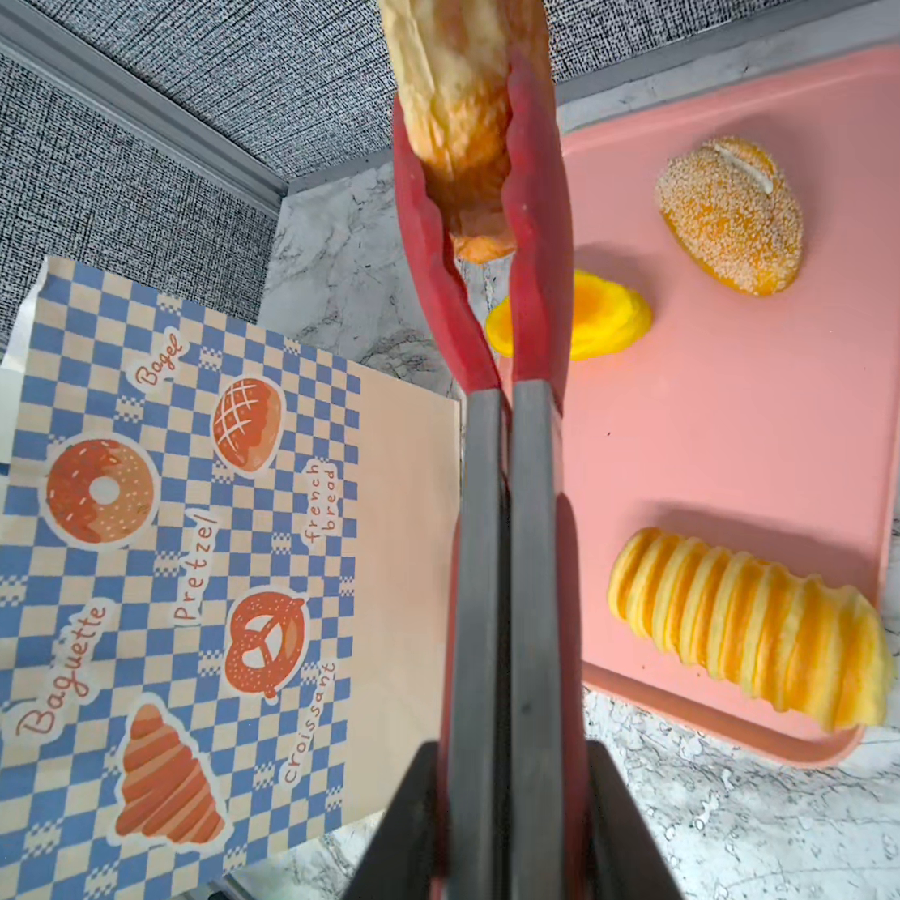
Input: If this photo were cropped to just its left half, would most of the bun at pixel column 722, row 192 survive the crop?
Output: No
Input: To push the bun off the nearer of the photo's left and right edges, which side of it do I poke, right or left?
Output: Left
